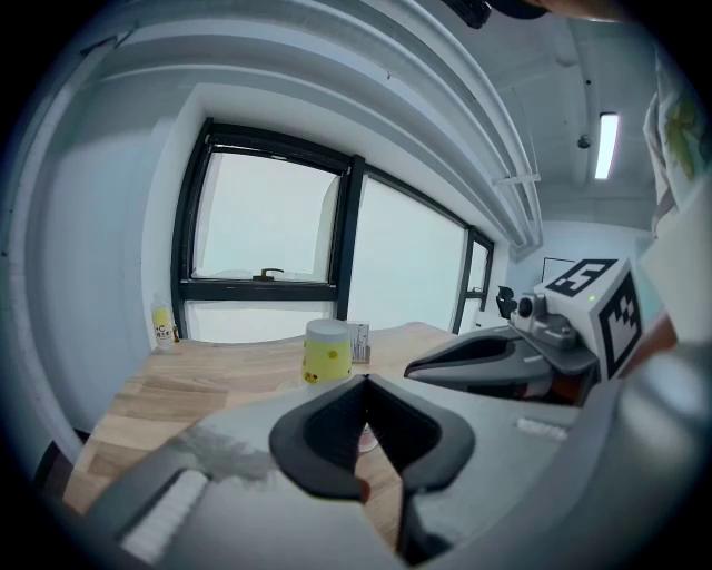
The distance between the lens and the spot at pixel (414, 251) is 1.41 m.
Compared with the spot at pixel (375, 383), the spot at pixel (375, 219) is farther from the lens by 1.05 m.
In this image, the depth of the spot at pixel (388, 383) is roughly 0.10 m.
